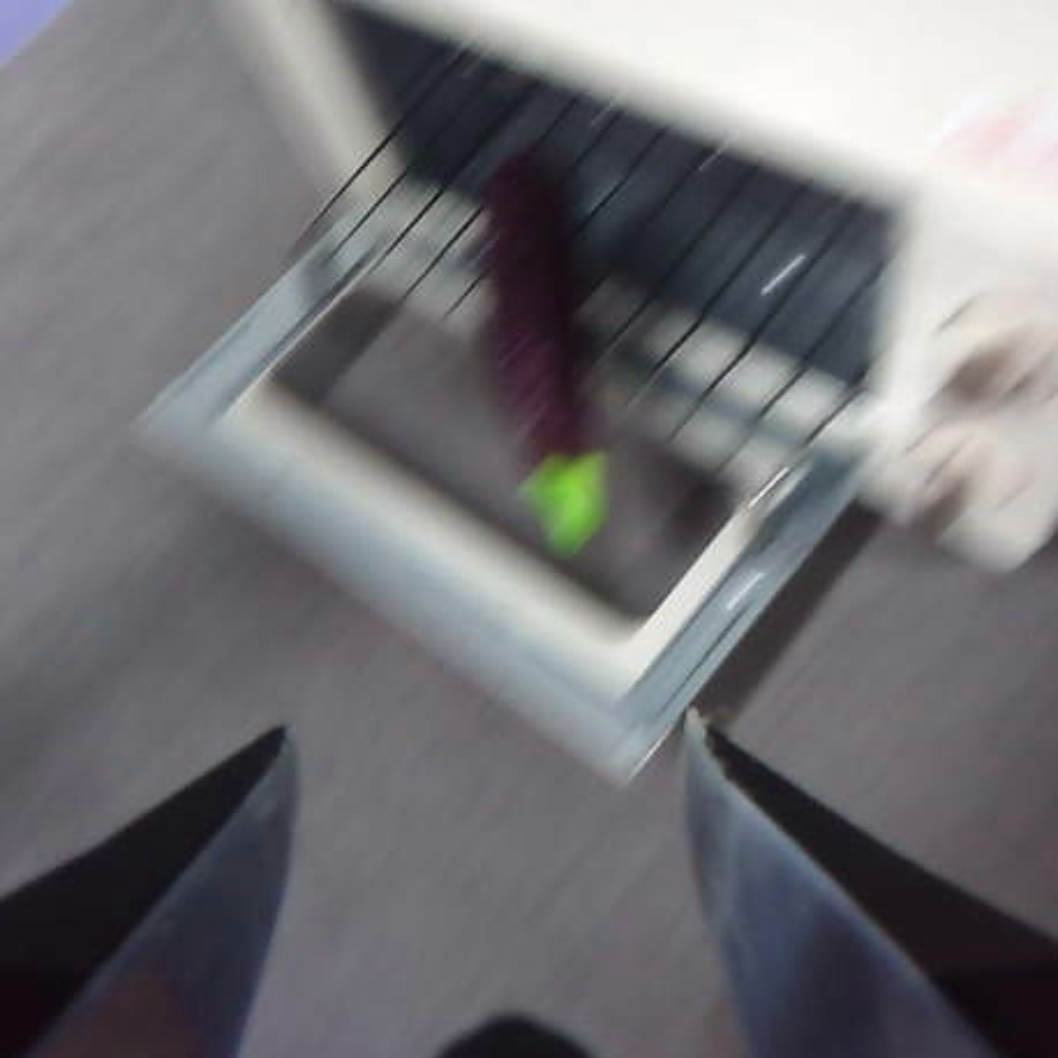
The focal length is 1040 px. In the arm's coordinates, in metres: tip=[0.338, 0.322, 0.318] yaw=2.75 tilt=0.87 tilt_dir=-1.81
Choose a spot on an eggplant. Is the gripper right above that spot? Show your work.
Eggplant: pixel (530, 264)
Going straight down, the gripper lands at: (625, 981)
Error right in the image ≈ -0.018 m
Error up in the image ≈ 0.245 m
Image right, in the arm's axes = (cos(yaw), sin(yaw)) = (cos(2.75), sin(2.75)) = (-0.924, 0.382)
Image up, in the arm's axes = (-sin(yaw), cos(yaw)) = (-0.382, -0.924)
Move = error right × image right + error up × image up = -0.018 × (-0.924, 0.382) + 0.245 × (-0.382, -0.924) = (-0.077, -0.233) m
Target = tip + move = (0.338, 0.322) + (-0.077, -0.233) = (0.261, 0.089) m
Length of the move = √((-0.077)² + (-0.233)²) = 0.245 m
Lined up (within 0.02 m)? 0.245 ≥ 0.02, so no
